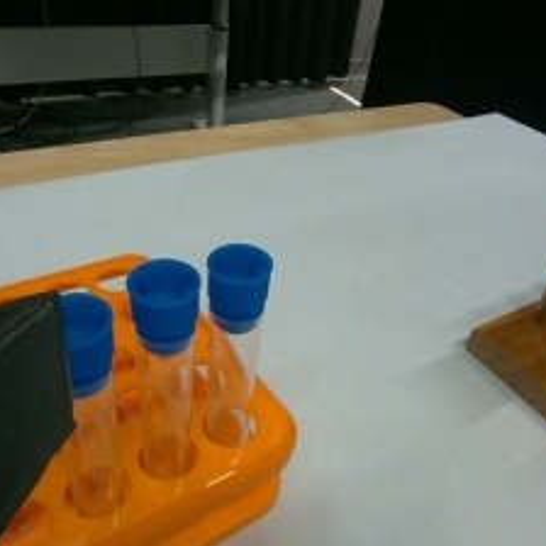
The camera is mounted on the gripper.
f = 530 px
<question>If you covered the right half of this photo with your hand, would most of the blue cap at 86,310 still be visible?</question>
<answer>yes</answer>
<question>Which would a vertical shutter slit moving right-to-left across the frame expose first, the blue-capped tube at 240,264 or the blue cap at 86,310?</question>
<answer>the blue-capped tube</answer>
